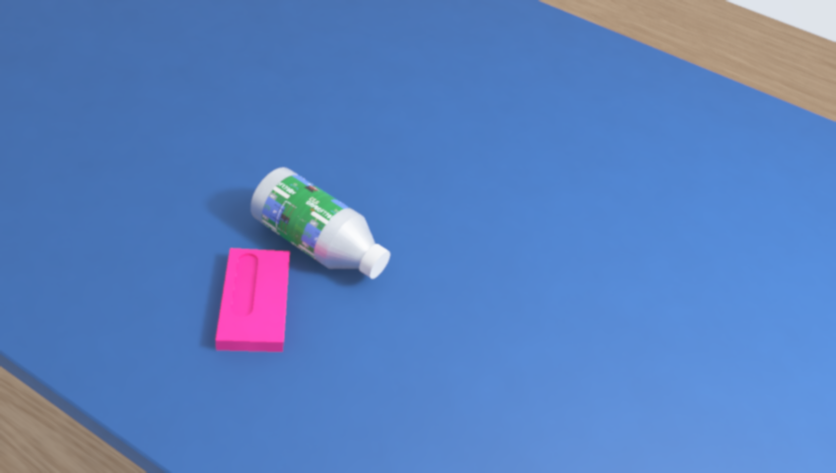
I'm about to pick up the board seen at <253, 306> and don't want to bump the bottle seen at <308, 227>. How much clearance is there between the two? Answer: 0.01 meters.
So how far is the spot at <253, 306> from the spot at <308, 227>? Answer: 0.09 meters.
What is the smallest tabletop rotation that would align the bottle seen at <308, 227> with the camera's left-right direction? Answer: 35 deg.
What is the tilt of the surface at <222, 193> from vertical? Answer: 90 deg.
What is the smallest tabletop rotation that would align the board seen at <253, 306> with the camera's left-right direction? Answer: 84 deg.
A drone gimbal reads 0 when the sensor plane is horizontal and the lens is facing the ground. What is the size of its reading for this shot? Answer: 47 deg.
